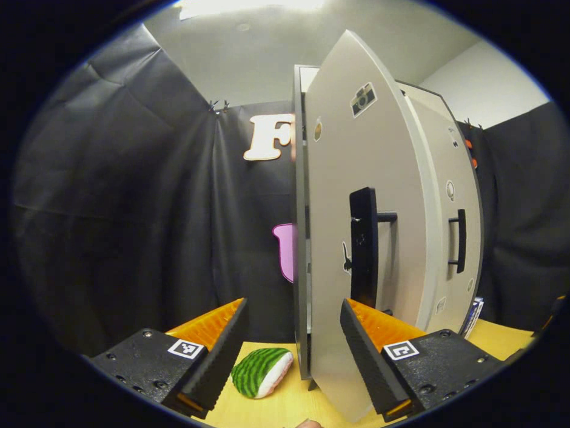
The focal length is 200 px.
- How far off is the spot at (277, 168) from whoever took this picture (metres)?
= 0.816
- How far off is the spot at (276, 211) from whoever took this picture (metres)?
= 0.797
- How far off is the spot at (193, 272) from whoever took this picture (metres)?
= 0.702
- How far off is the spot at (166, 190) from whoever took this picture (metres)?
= 0.601
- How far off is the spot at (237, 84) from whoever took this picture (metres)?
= 1.003
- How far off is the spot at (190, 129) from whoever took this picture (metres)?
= 0.721
